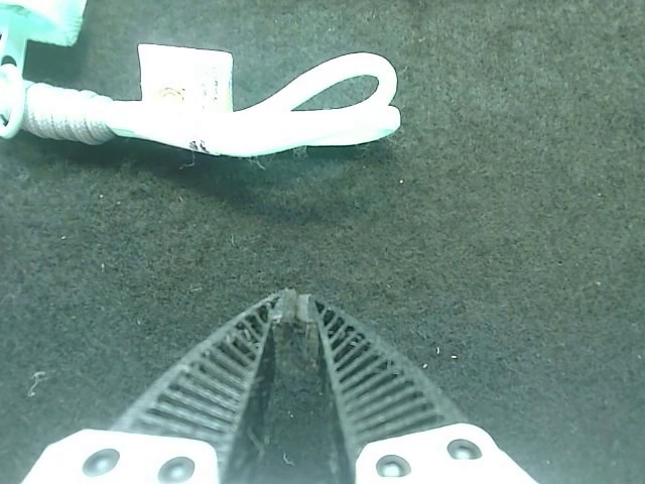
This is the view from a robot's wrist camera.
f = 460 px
Operator: Which object lies further away from the lens, the point at (92, 440) or the point at (259, 130)? Answer in a sentence.
Robot: Ranking the point at (92, 440) and the point at (259, 130) by depth, the farther comes out as the point at (259, 130).
Operator: Which is farther away in this picture, the point at (238, 28) or the point at (161, 416)? Answer in a sentence.
Robot: Checking the point at (238, 28) against the point at (161, 416), the farther from the camera turns out to be the point at (238, 28).
Operator: From where this photo was taken, how far away is the point at (313, 24)? Answer in a sentence.
Robot: Measured from the camera, the point at (313, 24) is 0.173 metres away.
